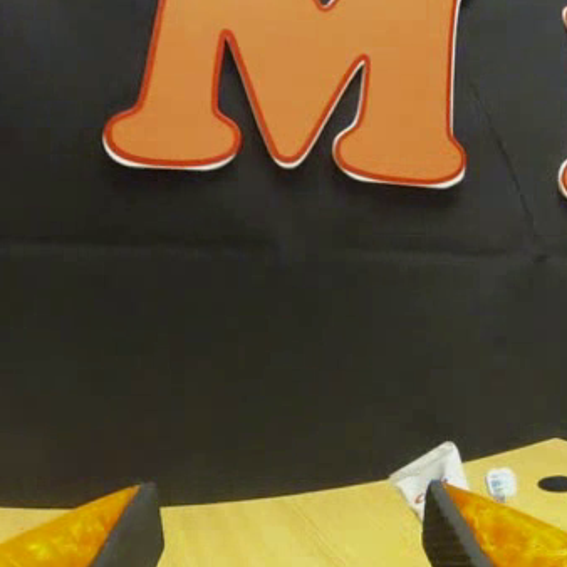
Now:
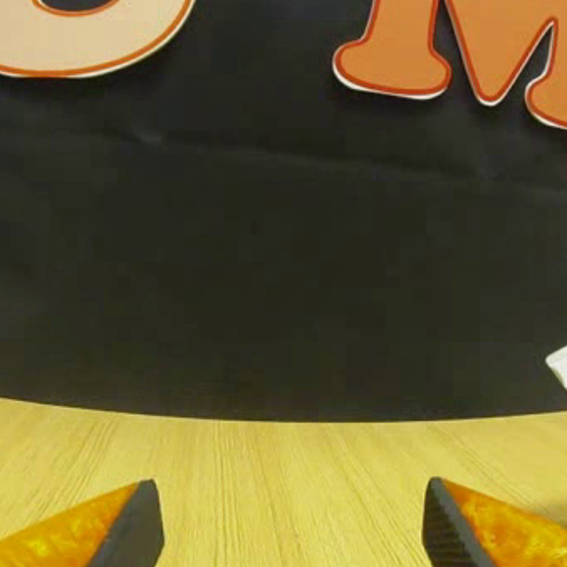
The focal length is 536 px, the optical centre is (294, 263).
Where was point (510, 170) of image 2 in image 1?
[322, 235]
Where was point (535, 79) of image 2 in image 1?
[344, 130]
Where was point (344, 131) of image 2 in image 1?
[126, 213]
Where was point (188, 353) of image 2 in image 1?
out of view
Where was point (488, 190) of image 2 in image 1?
[296, 259]
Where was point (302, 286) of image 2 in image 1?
[99, 380]
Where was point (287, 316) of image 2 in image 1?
[90, 411]
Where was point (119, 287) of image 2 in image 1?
out of view
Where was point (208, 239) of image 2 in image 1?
out of view
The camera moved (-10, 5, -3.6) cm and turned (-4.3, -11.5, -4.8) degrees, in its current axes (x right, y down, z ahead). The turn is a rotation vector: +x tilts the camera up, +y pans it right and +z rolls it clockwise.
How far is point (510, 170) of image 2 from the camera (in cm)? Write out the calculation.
Same point in image 1: (322, 235)
Lens distortion: too large to triangulate
Depth ≈ 53.8 cm
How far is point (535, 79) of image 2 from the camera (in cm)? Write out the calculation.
Same point in image 1: (344, 130)
Lens distortion: too large to triangulate
Depth ≈ 50.8 cm
